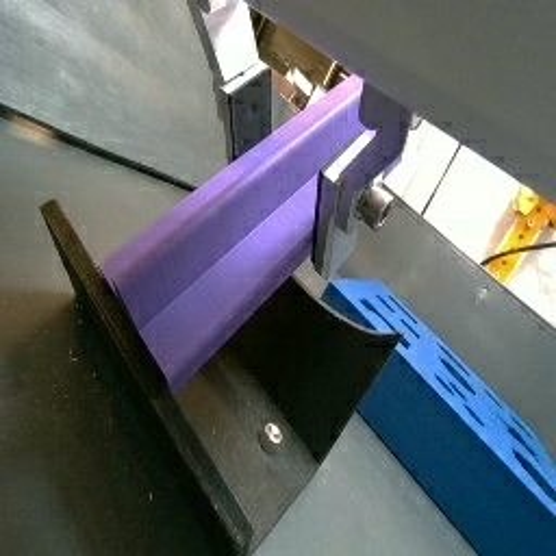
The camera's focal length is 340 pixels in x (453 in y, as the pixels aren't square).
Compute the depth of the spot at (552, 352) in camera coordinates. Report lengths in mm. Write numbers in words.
Four hundred seventy-eight millimetres
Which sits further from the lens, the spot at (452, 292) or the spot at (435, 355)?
The spot at (452, 292)
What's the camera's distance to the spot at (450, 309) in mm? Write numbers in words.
Five hundred thirty-three millimetres
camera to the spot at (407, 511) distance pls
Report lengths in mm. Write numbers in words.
Two hundred thirteen millimetres
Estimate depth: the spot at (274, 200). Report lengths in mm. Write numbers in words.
One hundred thirty-six millimetres
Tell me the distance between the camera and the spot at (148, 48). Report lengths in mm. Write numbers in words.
Three hundred sixty-three millimetres
